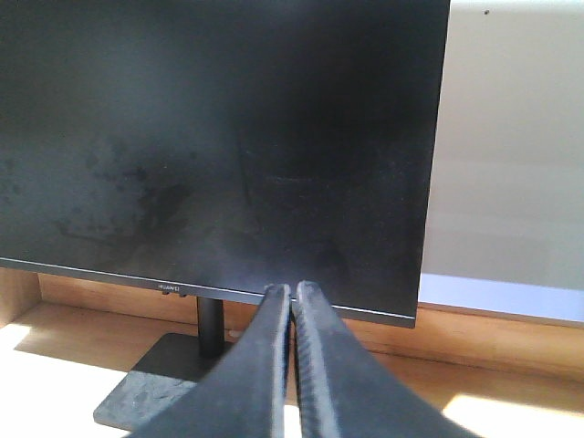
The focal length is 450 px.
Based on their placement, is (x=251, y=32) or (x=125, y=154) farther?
(x=125, y=154)

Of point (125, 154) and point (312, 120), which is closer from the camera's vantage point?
point (312, 120)

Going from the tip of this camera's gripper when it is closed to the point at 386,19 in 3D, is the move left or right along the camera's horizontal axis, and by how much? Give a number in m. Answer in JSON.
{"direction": "right", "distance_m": 0.078}

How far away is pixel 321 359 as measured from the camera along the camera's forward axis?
8.0cm

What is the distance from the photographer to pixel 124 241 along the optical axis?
1.716ft

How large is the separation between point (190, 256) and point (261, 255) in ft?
0.28

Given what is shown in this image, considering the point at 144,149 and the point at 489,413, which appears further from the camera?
the point at 489,413

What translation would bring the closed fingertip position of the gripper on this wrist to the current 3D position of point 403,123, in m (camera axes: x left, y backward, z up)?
(-0.099, -0.286, 0.104)

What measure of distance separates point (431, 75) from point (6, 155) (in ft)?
1.58

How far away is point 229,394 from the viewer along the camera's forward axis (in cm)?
6.8

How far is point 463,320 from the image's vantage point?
62.5 centimetres

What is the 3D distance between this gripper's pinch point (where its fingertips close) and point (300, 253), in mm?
350

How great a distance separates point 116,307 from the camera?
2.499 ft

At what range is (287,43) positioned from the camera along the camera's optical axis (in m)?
0.41

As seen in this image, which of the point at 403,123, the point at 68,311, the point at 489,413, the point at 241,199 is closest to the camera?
the point at 403,123

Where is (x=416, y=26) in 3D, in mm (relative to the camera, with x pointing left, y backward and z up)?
(-102, -376, 149)

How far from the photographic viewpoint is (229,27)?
0.42m

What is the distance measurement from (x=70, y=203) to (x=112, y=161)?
0.08 meters

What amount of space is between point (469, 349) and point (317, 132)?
0.41 metres

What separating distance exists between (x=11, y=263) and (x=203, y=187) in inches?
11.61

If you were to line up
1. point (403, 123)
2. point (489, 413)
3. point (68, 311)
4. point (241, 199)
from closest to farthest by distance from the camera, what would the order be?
point (403, 123) → point (241, 199) → point (489, 413) → point (68, 311)

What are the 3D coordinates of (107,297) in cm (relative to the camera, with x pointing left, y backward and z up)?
(31.4, -76.0, -15.5)

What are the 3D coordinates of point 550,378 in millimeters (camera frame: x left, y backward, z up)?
(-344, -608, -233)

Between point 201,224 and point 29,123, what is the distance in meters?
0.23

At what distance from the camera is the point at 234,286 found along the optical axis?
502mm

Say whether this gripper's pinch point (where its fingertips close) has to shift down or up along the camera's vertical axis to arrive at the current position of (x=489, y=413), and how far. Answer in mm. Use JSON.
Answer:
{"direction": "down", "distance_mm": 222}

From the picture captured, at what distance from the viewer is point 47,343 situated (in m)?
0.68
